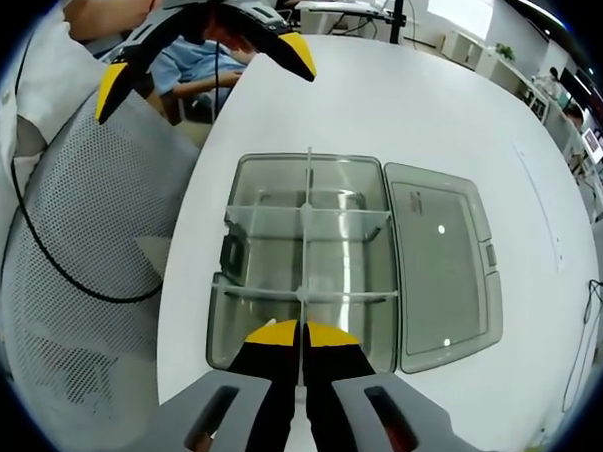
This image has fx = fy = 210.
- Depth of the box at x=281, y=160 from the viewer? Measure in inches. A rough figure will do. Reply in plain English.
- The box at x=281, y=160 sits 6 inches from the camera.
- Is the point at x=346, y=148 less than 12 inches out from the lens?
- yes
- distance camera the point at x=477, y=246
Measure in inches. A rough figure will do. Reply in plain English.
- The estimated depth of the point at x=477, y=246 from the camera is 6 inches.
- ok so the point at x=124, y=201 and the point at x=211, y=183, which one is further away from the camera in this shot
Reply in plain English.
- As for the point at x=124, y=201 and the point at x=211, y=183, the farther away is the point at x=211, y=183.
- camera to the point at x=225, y=269 distance pls
Measure in inches. A rough figure will do. Reply in plain English.
- The depth at the point at x=225, y=269 is 5 inches.
- Could you work out the distance between the point at x=225, y=269 and the box at x=281, y=160? Measure in inches. A rough figure will do. Reply in plain English.
- Straight-line distance, the point at x=225, y=269 to the box at x=281, y=160: 4 inches.
